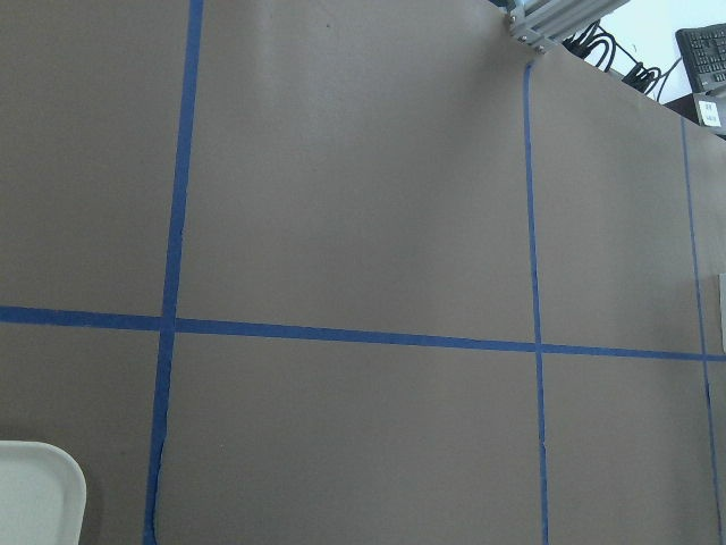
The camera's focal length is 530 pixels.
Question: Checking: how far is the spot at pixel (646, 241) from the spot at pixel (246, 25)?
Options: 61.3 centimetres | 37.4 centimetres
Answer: 61.3 centimetres

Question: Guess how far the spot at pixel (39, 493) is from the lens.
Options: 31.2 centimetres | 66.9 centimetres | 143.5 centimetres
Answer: 31.2 centimetres

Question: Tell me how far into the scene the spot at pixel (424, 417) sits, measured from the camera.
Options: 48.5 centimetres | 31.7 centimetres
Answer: 48.5 centimetres

